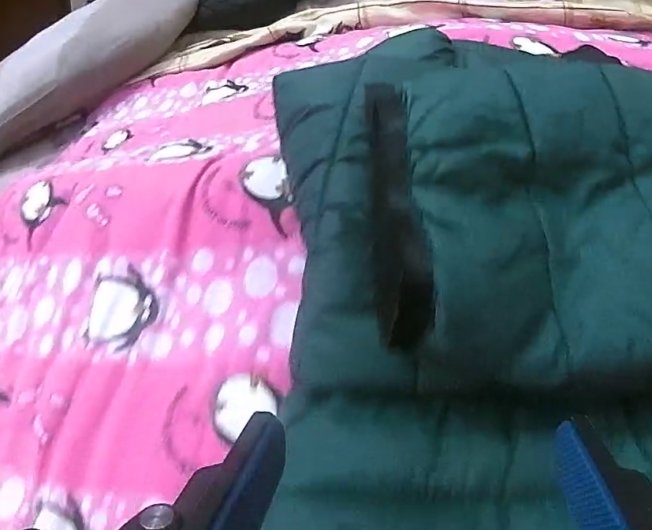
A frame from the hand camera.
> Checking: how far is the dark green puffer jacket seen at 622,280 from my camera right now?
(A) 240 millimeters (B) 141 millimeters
B
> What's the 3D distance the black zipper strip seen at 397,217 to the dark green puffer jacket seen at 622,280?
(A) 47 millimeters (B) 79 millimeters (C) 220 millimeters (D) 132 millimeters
B
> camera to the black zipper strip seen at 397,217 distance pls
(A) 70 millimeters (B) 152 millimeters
B
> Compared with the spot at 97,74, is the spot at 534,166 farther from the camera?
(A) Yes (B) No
B
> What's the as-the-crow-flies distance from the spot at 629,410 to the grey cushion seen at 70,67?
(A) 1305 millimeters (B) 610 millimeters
B
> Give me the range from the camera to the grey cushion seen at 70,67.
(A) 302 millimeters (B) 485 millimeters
B
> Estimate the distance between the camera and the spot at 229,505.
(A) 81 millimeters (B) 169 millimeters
A
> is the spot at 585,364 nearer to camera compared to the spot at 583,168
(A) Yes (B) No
A
